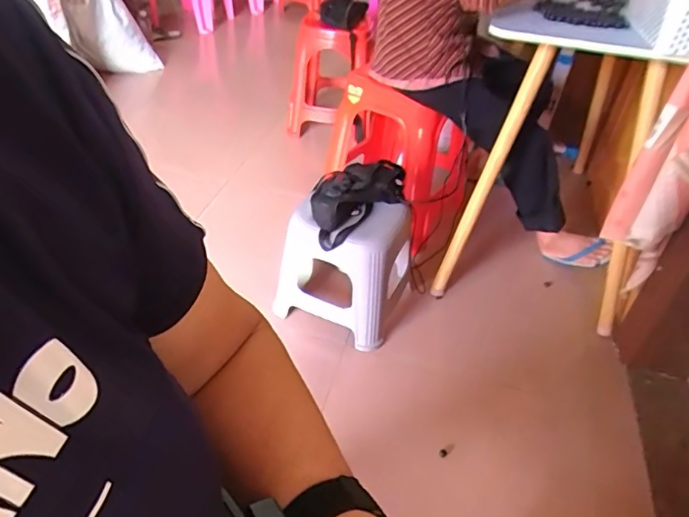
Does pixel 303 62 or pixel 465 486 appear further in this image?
pixel 303 62

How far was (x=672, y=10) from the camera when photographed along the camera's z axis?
37.70 inches

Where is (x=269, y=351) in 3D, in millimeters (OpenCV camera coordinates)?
(-50, 62, 345)

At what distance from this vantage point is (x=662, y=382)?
1310 mm

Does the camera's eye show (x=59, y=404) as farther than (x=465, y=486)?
No

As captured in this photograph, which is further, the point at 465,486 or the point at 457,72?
the point at 457,72

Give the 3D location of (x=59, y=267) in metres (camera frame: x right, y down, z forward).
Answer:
(-0.098, 0.003, 0.175)

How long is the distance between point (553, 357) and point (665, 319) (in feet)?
0.922

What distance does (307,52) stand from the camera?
206.9 cm

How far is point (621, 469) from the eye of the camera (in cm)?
105.8

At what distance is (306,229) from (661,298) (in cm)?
87.7

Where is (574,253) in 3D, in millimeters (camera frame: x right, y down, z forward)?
(698, -15, 1603)

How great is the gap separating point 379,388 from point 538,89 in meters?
0.807

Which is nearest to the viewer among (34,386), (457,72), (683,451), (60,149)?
(34,386)

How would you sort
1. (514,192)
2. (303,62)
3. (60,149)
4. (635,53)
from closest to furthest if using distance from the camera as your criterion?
(60,149) < (635,53) < (514,192) < (303,62)

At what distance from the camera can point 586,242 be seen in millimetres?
1583

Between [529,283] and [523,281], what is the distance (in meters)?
0.019

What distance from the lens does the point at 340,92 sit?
2.342 metres

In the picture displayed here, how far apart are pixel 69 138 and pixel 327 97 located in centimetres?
234.3

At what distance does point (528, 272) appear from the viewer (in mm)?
1711

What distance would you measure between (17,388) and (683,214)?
3.912 feet

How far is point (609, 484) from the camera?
1.042 m

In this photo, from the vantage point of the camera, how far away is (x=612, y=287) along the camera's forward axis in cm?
138.5
